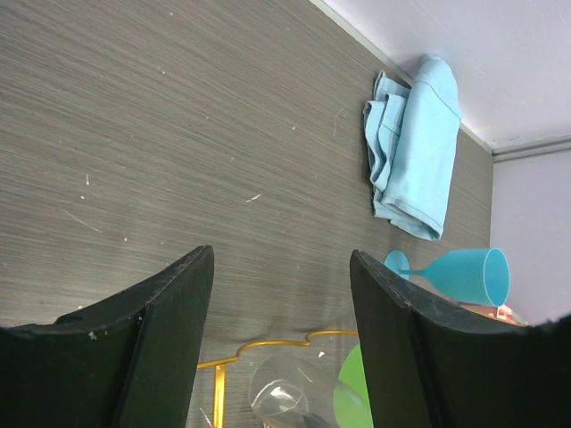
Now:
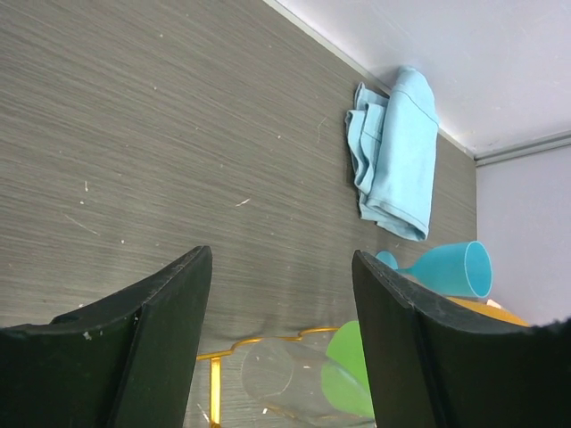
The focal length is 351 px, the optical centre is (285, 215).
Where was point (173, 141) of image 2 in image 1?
[181, 131]
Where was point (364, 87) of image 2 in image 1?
[385, 76]
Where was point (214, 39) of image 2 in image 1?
[228, 20]
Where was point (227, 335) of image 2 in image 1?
[232, 337]
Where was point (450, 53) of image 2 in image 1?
[479, 42]
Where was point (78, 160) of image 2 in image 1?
[78, 151]
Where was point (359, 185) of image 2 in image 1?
[374, 182]
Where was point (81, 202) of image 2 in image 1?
[82, 197]
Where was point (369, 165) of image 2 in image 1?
[386, 160]
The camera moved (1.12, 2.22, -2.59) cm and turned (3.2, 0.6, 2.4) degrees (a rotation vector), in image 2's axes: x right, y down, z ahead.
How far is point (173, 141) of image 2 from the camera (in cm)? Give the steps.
Match in image 1: (181, 131)
Lens distortion: small
With the camera's turn undone = (181, 131) rotated by (-3.2, -0.6, -2.4) degrees = (175, 156)
Disparity in y = 156 - 141 = 15 px
Pixels from centre = 156 - 215 = -59 px
Depth = (focal length * move down - pixels from centre * move ahead) / disparity = (351 * 2.22 - (-59) * (-2.59)) / 15 = (779.22 - 152.81) / 15 = 626.41 / 15 = 41.8 cm
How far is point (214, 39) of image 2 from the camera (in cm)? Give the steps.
Match in image 1: (228, 20)
Lens distortion: small
With the camera's turn undone = (228, 20) rotated by (-3.2, -0.6, -2.4) degrees = (218, 47)
Disparity in y = 47 - 39 = 8 px, too small to triangulate
Depth ~ 47.8 cm
